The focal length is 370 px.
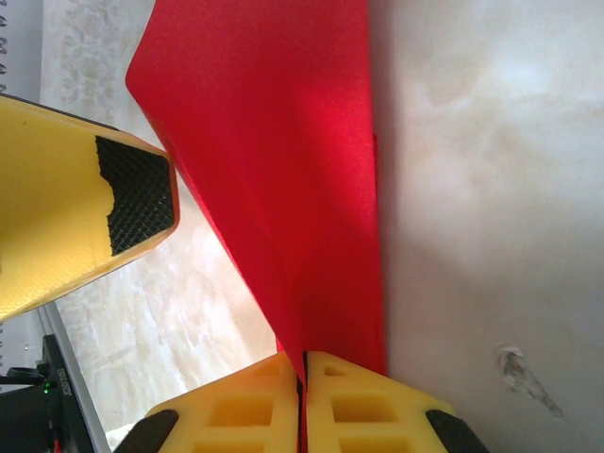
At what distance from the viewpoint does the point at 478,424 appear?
6.9cm

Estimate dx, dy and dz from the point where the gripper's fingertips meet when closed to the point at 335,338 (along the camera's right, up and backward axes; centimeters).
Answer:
(0.8, 0.9, 0.1)

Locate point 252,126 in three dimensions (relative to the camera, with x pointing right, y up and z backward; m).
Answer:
(-0.014, 0.029, -0.103)

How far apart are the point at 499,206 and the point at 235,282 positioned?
9.1 cm

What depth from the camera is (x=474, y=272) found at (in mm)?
70

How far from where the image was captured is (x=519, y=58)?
0.208 feet

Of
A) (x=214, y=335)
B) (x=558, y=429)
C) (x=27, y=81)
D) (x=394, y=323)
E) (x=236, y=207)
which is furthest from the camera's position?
(x=27, y=81)

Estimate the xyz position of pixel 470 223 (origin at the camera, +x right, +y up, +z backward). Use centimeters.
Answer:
(3.2, 0.1, -7.0)

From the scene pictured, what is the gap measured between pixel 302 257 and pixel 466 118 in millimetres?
50

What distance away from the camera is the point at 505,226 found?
0.214 feet

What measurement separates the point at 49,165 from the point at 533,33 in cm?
9.4

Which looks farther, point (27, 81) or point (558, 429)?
point (27, 81)

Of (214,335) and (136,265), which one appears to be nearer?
(214,335)

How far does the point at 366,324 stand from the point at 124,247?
5.5 cm

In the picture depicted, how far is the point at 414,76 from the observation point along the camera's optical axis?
0.257 ft

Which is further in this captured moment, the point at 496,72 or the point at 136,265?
the point at 136,265

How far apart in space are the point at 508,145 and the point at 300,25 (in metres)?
0.059

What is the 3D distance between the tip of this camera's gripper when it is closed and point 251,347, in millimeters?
36

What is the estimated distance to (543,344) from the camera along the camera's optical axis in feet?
0.200

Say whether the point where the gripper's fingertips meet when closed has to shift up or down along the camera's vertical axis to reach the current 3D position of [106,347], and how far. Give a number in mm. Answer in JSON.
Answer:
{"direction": "down", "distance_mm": 47}

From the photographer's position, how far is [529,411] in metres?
0.063

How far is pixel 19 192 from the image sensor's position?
76 mm

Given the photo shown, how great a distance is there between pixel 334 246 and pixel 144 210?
4.4 cm

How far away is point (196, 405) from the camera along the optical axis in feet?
0.214

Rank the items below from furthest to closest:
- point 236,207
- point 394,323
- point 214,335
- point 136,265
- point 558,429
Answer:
point 136,265
point 214,335
point 236,207
point 394,323
point 558,429

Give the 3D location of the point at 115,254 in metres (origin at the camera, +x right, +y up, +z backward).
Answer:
(-0.038, -0.005, -0.075)

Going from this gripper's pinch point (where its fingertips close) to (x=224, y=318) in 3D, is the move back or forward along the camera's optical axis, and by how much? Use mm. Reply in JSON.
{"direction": "forward", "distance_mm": 44}
